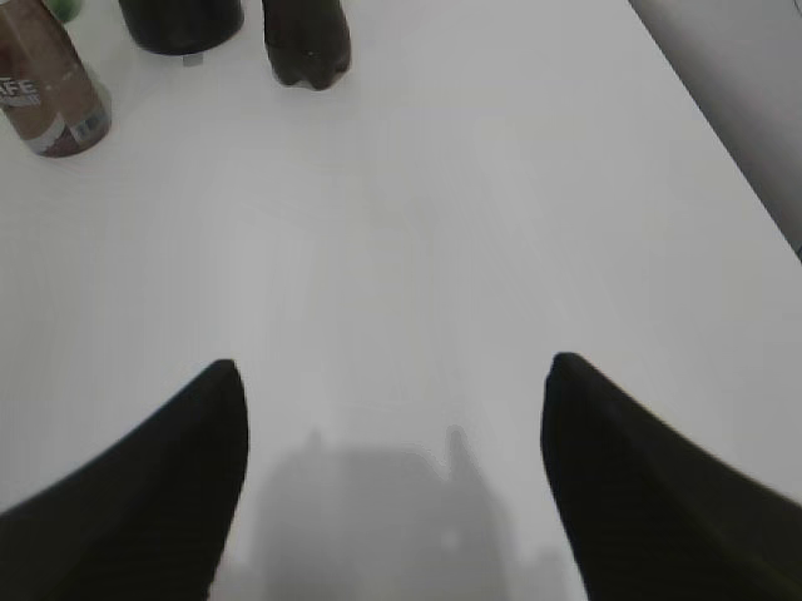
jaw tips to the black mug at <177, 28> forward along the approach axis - 37cm.
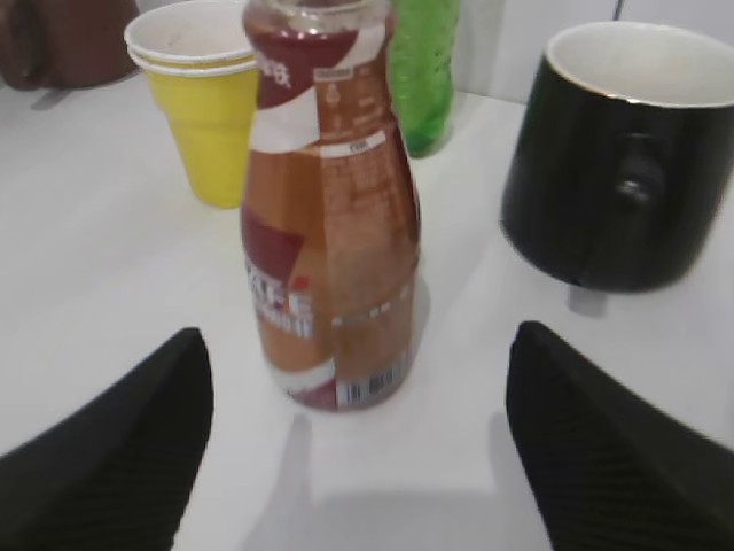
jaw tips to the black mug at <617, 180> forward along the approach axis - 9cm.
